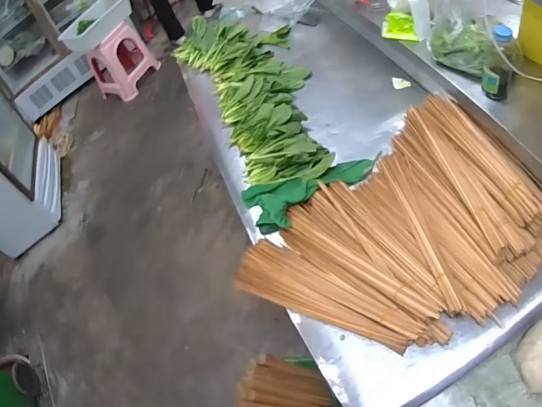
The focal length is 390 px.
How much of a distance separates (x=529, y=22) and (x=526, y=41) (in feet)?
0.18

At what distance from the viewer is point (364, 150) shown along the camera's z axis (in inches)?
38.31

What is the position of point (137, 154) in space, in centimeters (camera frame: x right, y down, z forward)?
(-82.1, -27.9, 226.5)

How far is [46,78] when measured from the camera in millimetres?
2631

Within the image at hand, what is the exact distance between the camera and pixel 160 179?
2.11 m

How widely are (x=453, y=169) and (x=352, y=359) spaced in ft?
1.45

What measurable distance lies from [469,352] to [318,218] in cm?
42.7

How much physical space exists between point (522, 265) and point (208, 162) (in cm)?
171.6

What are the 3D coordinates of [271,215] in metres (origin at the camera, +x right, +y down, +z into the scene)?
(0.001, 0.026, 0.854)

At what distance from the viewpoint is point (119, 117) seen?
2570 millimetres

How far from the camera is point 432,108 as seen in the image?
0.85 metres

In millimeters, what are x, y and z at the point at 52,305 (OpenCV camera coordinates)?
(-1263, 562, 1901)

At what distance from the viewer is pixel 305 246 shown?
0.84 meters

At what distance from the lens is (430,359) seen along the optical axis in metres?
0.64

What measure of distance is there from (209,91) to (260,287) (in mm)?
737

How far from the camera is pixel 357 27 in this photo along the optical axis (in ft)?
4.05

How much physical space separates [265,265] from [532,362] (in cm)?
60.5

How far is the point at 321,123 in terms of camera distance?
108.2 centimetres

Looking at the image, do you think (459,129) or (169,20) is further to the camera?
(169,20)
